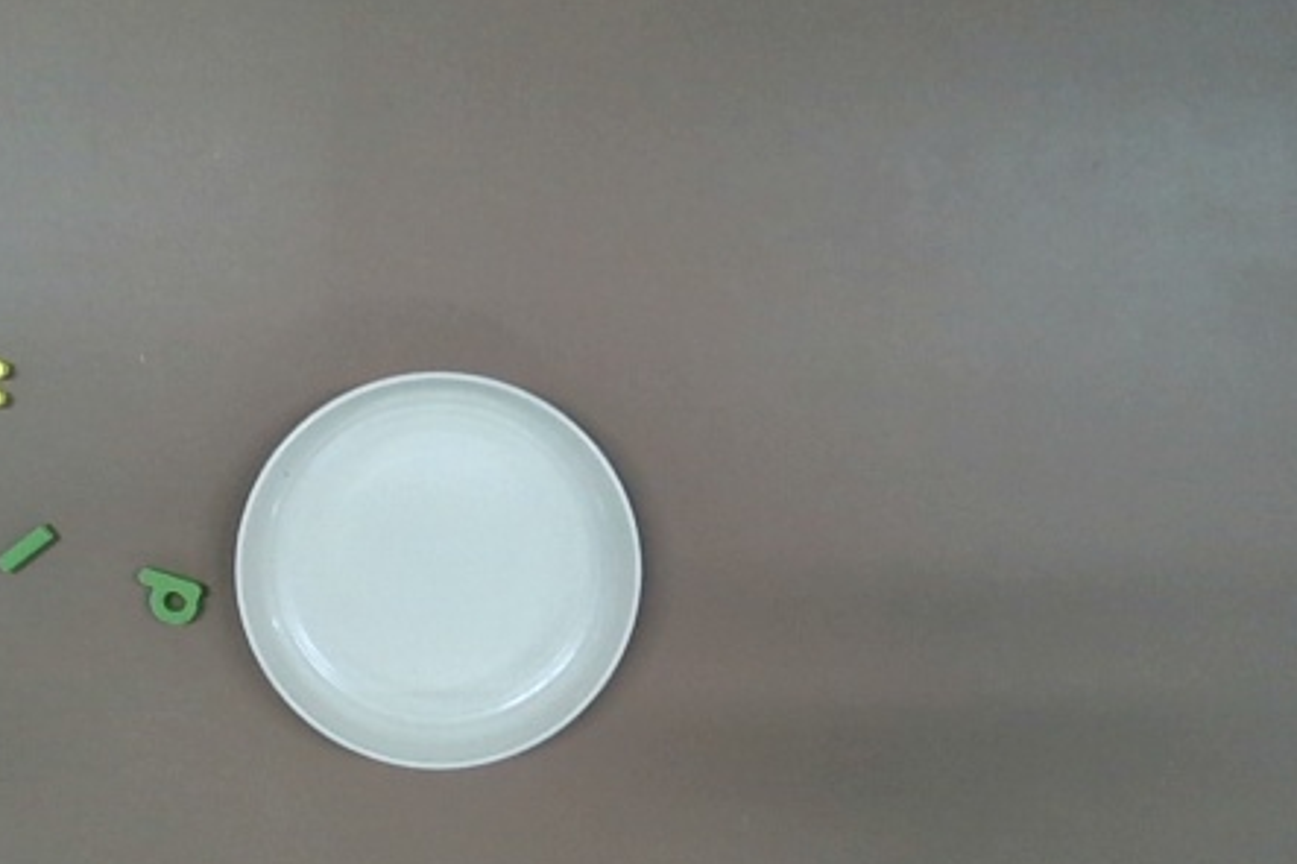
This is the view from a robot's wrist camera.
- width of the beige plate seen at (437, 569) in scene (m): 0.202
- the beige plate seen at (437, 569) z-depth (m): 0.577
